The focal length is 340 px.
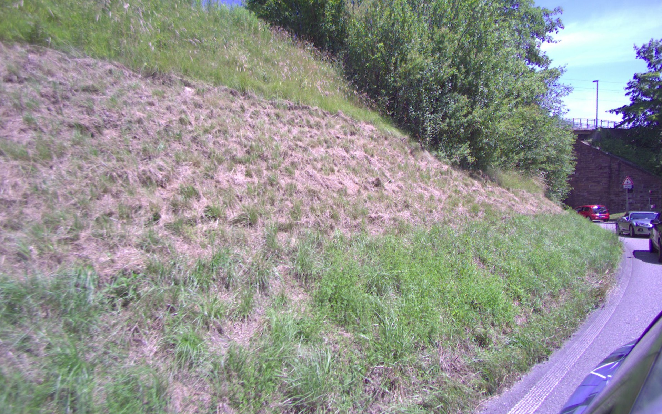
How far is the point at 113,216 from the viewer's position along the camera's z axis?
2.95 meters

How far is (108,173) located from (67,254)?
1.18m

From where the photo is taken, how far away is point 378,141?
785 cm

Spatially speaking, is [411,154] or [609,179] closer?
[411,154]

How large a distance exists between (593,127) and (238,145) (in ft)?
142

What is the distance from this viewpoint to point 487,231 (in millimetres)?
5562

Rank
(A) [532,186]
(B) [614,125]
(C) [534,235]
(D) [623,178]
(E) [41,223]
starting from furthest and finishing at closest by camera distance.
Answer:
1. (B) [614,125]
2. (D) [623,178]
3. (A) [532,186]
4. (C) [534,235]
5. (E) [41,223]

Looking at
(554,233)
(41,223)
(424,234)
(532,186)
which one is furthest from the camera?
(532,186)

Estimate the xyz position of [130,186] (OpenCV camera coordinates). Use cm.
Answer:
(-185, -15, 324)

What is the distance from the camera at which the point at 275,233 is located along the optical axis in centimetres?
351

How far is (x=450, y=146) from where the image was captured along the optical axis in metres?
9.19

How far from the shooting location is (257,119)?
5824mm

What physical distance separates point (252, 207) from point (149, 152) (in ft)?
4.50

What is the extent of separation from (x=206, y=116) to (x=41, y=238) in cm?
314

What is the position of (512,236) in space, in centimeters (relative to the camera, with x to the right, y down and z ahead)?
(329, 57, 605)

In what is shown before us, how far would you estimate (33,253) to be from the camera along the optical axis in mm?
2303

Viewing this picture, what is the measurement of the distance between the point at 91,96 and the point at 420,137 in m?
7.35

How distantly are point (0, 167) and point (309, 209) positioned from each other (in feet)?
9.40

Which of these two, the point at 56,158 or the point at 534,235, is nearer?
the point at 56,158

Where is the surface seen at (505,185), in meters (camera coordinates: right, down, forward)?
(5.33, -0.51, 10.17)

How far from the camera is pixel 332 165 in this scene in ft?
18.1

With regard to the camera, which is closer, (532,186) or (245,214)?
(245,214)

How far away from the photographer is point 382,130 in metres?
8.36
